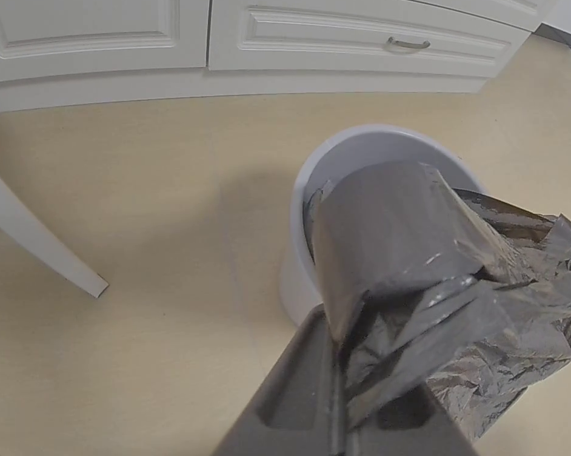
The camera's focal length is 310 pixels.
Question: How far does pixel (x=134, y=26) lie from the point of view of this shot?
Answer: 0.397 m

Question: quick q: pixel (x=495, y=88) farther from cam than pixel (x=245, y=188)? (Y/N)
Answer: Y

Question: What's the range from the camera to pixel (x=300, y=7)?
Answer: 0.425 m

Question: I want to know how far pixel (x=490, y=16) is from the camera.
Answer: 0.486 m

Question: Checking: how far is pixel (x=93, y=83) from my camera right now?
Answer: 0.483 m

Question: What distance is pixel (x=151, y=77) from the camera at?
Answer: 0.505 m

